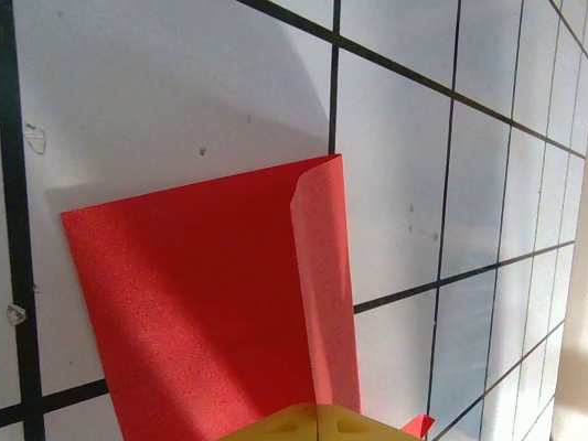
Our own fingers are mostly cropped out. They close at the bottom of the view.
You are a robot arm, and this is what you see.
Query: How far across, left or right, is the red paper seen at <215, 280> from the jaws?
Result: Left 27 millimeters
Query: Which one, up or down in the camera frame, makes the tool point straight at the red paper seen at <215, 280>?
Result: Up
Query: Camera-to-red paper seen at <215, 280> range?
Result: 121 millimeters
